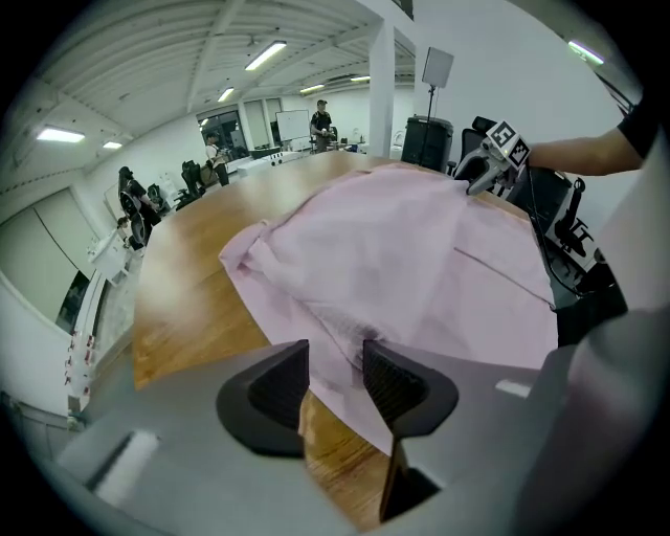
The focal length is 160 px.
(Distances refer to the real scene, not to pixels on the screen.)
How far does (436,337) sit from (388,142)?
2.579 meters

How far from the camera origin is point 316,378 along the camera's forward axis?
124 mm

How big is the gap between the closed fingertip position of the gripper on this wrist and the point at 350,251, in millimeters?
94

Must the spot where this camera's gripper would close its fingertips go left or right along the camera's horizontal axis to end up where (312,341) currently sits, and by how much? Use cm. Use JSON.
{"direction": "left", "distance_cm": 2.8}

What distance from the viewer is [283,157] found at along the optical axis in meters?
3.371

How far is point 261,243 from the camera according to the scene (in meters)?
0.183

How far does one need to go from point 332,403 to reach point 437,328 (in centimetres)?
12.8

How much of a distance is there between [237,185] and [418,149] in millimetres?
2161

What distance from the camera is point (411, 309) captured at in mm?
158

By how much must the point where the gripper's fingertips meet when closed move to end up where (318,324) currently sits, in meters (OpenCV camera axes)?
(-0.023, 0.008, 0.050)

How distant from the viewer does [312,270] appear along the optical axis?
15.0 centimetres

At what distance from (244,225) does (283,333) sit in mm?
266

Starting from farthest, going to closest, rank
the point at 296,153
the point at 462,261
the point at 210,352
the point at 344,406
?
1. the point at 296,153
2. the point at 462,261
3. the point at 210,352
4. the point at 344,406

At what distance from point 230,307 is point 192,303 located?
0.079 meters

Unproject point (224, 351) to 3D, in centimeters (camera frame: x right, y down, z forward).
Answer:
(-12.3, 9.8, 14.6)

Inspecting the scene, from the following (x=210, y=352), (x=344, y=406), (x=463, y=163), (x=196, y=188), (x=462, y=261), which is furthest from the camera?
(x=196, y=188)

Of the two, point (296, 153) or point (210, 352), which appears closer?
point (210, 352)

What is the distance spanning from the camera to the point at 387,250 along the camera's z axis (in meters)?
0.183

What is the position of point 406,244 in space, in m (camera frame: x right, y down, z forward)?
(0.099, -0.028, 0.199)

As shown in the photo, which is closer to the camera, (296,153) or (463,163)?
(463,163)

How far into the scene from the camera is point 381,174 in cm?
33.0

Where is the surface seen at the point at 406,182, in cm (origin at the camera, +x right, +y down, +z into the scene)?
(16.7, -18.7, 31.4)

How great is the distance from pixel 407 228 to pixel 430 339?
0.153m

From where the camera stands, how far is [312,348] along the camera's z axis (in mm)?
143

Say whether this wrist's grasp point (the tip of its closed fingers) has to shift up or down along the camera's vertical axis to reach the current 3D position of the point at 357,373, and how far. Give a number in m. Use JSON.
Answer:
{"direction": "down", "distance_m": 0.044}

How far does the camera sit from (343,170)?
0.529 m

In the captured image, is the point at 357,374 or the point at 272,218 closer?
the point at 357,374
